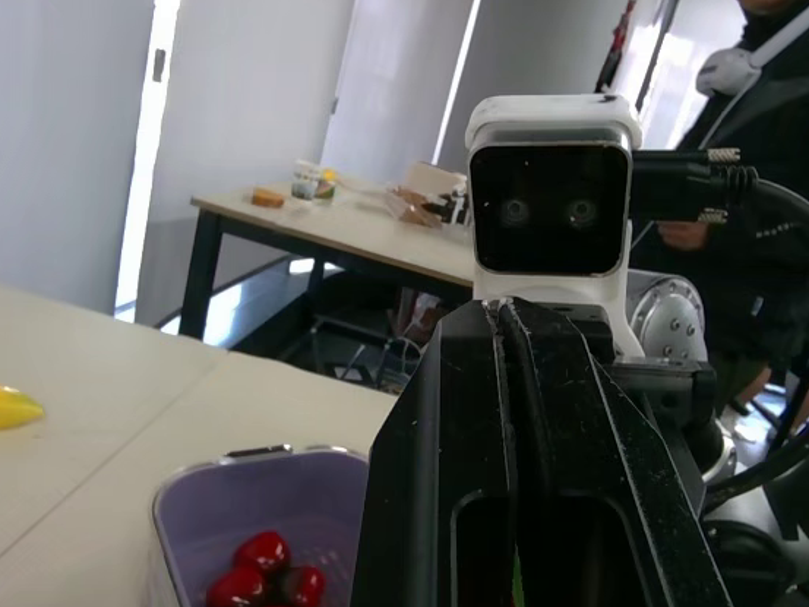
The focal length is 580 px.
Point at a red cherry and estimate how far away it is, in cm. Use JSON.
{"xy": [266, 552], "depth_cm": 33.3}
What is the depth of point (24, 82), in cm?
86.8
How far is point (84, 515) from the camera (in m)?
0.374
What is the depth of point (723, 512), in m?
0.290
